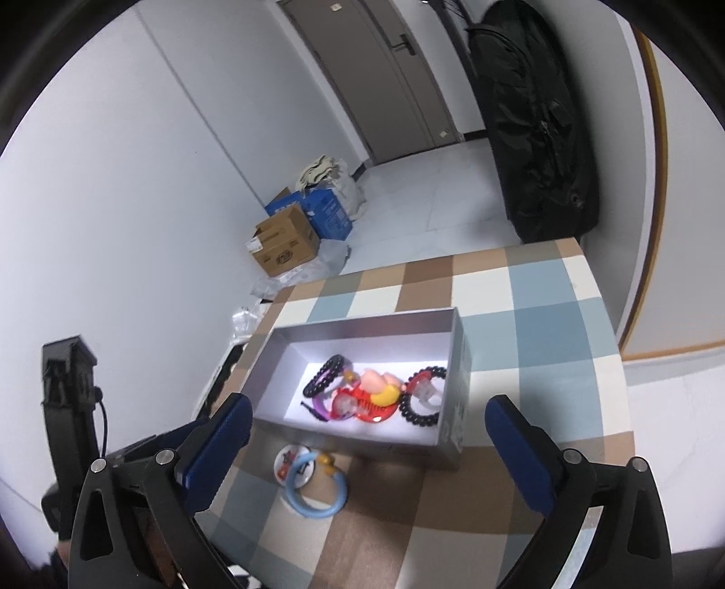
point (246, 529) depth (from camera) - 18 cm.
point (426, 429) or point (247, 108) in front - Point (426, 429).
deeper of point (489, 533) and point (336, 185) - Point (336, 185).
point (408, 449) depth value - 14 cm.
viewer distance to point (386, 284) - 34 cm.
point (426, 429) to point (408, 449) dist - 6 cm.
